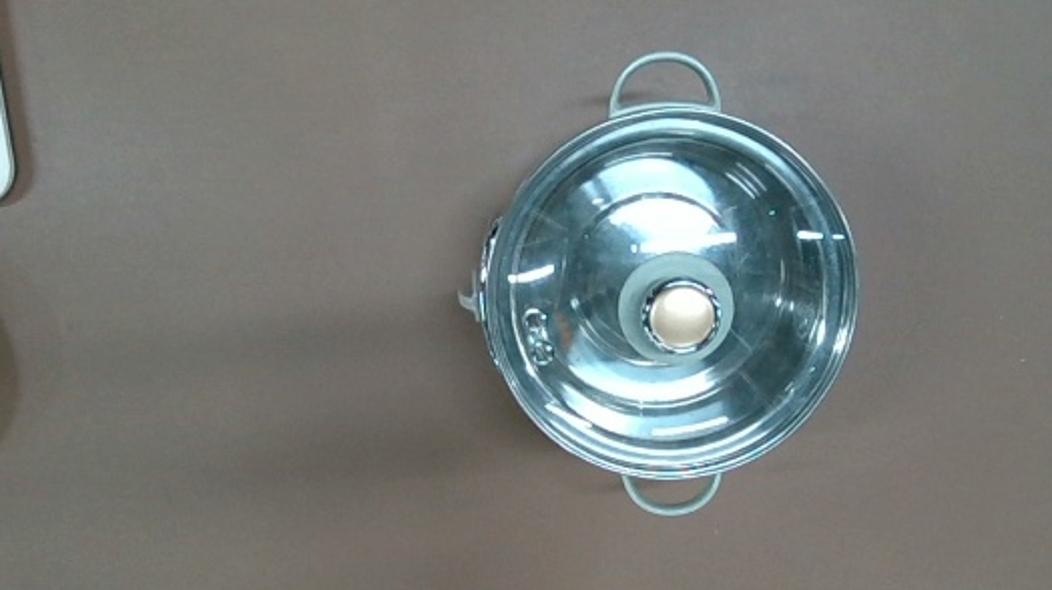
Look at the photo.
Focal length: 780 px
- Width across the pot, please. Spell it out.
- Two hundred forty millimetres
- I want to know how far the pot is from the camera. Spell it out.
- Four hundred fifty-one millimetres
